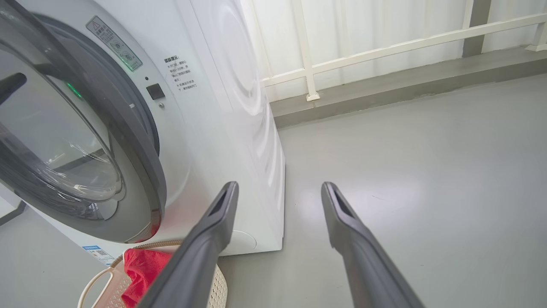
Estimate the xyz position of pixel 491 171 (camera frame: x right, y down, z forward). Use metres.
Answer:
(0.654, 0.005, 0.600)

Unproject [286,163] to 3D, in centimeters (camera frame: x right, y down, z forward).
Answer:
(6.0, -3.0, 93.4)

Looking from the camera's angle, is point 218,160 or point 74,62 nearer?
point 74,62

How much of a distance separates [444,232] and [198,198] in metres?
0.59

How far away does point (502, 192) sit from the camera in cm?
53.6

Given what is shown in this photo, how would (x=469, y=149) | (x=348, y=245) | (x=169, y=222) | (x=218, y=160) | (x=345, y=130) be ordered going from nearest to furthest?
(x=348, y=245) → (x=218, y=160) → (x=169, y=222) → (x=469, y=149) → (x=345, y=130)

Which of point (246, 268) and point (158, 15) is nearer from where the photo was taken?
point (158, 15)

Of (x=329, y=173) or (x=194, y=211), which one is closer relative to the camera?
(x=194, y=211)

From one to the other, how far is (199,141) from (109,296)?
1.496ft

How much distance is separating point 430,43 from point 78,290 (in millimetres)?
1881

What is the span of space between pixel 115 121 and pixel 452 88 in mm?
1412

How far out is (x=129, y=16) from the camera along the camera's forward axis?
0.26m

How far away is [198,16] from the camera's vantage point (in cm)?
29.8

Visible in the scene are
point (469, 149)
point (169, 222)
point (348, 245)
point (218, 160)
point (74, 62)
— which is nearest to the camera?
point (348, 245)

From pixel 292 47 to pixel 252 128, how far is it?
918 millimetres

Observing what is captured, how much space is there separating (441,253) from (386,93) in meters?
0.89

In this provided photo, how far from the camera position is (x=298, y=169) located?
874 millimetres

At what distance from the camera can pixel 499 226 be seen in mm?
470

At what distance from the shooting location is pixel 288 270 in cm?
53.7

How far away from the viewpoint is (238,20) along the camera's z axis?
530mm

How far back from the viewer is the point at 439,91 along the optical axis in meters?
1.05

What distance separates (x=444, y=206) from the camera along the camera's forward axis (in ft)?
1.83

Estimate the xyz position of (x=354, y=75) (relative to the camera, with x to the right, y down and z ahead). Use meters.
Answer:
(0.513, -0.592, 1.291)
